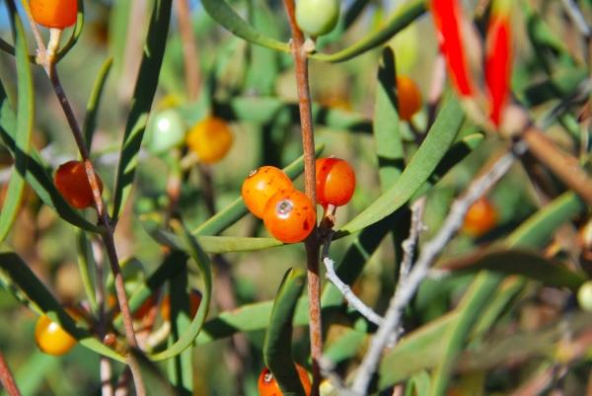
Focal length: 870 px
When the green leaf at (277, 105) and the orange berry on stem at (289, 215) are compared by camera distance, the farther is the green leaf.
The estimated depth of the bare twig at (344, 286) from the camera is 12 cm.
